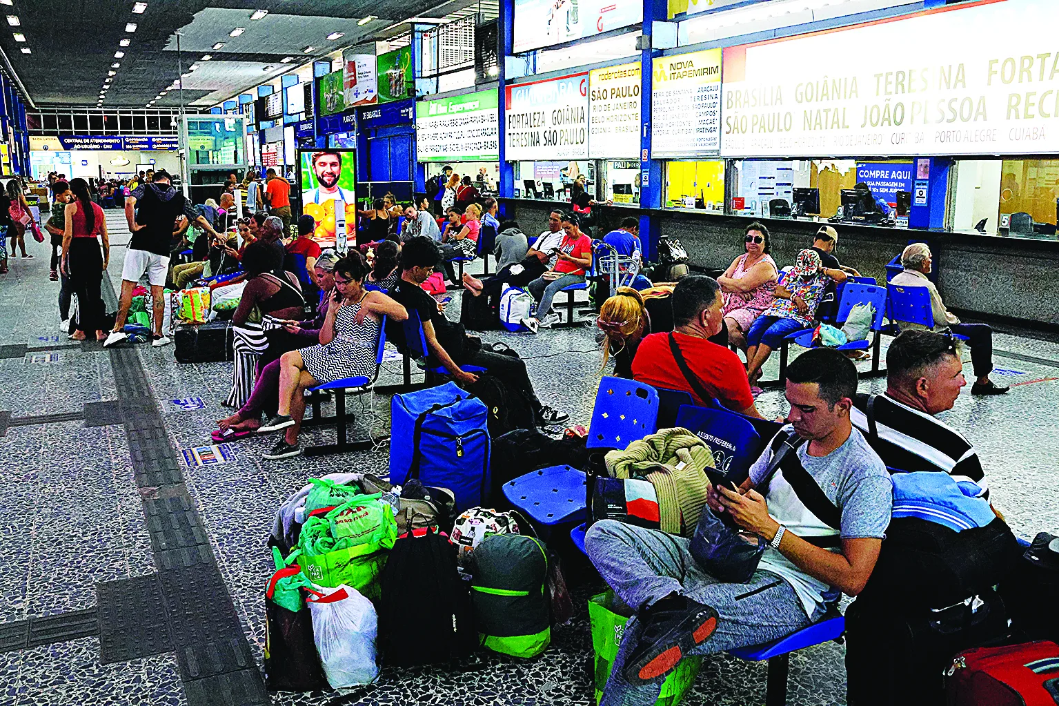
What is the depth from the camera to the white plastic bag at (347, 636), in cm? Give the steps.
Opposite edges: (339, 585), (357, 685)
Actual size parallel to the image plane ≈ 32.5 cm
Size in pixels = sqrt((357 - 339)^2 + (685 - 585)^2) = 102 px
Focal length ≈ 900 px
Depth = focal length * actual size / size in pixels = 900 * 32.5 / 102 = 286.8 cm
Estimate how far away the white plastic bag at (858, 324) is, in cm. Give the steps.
Opposite edges: (870, 301), (854, 341)
Actual size parallel to the image plane ≈ 32.3 cm
Size in pixels = sqrt((870 - 854)^2 + (341 - 301)^2) = 43 px
Depth = focal length * actual size / size in pixels = 900 * 32.3 / 43 = 676.0 cm
